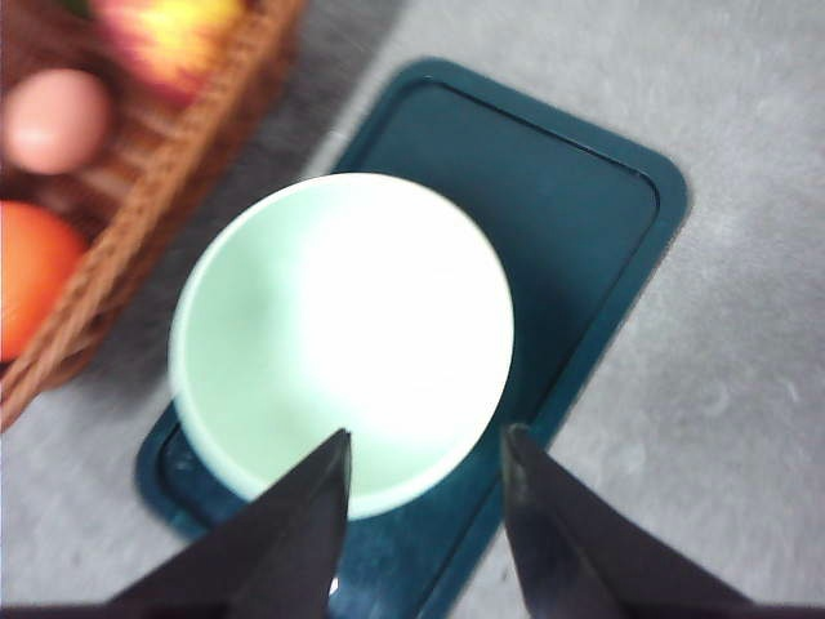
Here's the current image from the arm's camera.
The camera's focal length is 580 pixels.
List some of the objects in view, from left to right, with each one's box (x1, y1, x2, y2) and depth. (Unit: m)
- brown wicker basket: [0, 0, 304, 431]; 0.255 m
- orange fruit: [0, 200, 86, 361]; 0.263 m
- brown egg: [3, 70, 112, 174]; 0.294 m
- red yellow apple: [92, 0, 246, 104]; 0.264 m
- dark green tray: [138, 61, 687, 619]; 0.277 m
- light green bowl: [170, 174, 513, 518]; 0.272 m

